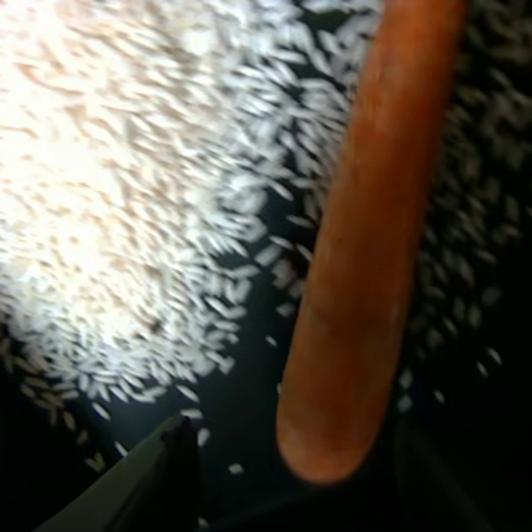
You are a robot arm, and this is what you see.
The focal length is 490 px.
### Need to align with the orange carrot stick: what's my horizontal and vertical correction? Tell me briefly.
About 28 millimetres to the right and 69 millimetres up.

### What's the along-axis gap between the gripper tips and the orange carrot stick? Tell me briefly.
46 millimetres more.

